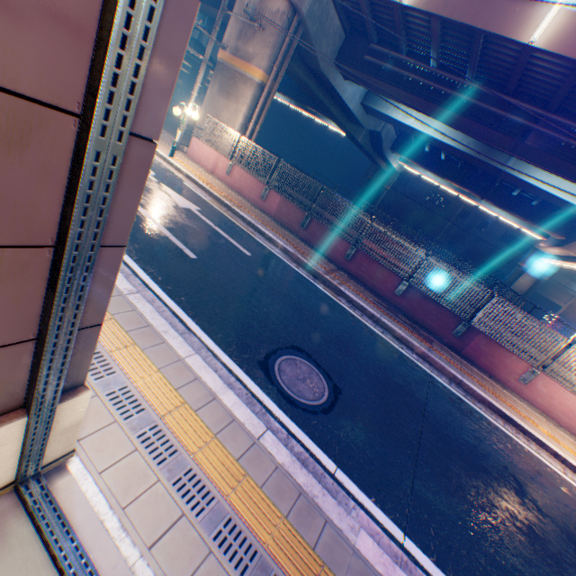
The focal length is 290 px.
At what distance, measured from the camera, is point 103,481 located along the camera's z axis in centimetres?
232

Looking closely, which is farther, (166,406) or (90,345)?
(166,406)

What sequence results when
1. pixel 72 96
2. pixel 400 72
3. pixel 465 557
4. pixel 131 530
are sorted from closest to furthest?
pixel 72 96 < pixel 131 530 < pixel 465 557 < pixel 400 72

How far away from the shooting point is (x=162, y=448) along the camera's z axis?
273cm

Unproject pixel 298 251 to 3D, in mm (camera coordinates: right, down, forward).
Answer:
(380, -1340, 10586)

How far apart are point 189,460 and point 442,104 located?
17331 mm

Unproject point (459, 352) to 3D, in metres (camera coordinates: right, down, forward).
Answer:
(5.83, 2.19, 9.79)

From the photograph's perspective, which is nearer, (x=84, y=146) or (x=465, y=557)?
(x=84, y=146)

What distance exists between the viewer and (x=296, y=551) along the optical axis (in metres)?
2.57

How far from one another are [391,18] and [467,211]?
42.1 m

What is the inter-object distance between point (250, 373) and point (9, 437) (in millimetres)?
2983

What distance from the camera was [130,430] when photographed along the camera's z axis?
2.73 m

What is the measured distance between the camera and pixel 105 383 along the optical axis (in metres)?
2.98

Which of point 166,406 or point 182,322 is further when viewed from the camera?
point 182,322

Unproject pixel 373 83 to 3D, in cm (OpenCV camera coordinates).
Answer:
(462, -1112, 1564)

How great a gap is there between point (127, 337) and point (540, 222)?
108 ft

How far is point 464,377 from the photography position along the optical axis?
8336 millimetres

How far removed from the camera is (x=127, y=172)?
1.33 meters

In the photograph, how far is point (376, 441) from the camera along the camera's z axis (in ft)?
15.1

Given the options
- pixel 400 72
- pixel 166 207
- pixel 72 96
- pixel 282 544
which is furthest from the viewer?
pixel 400 72

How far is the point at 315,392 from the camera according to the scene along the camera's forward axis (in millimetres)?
4840

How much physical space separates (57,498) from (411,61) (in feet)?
61.4

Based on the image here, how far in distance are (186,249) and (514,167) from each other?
19733 mm
